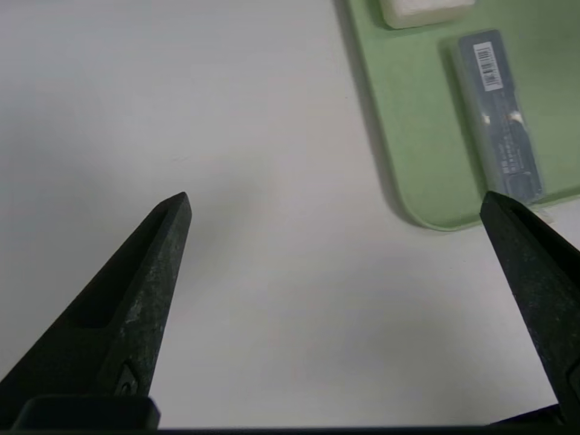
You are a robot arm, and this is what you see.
At what distance from the camera does the surface at <65, 25> appear?
Answer:
approx. 277 mm
how far between the case at <496, 115> and the tray at <426, 161>
Answer:
approx. 57 mm
Tell me the distance from the camera to the surface at <335, 198>.
Answer:
approx. 278 mm
Give me the range from the camera to the tray at <426, 161>.
Answer:
approx. 278 mm
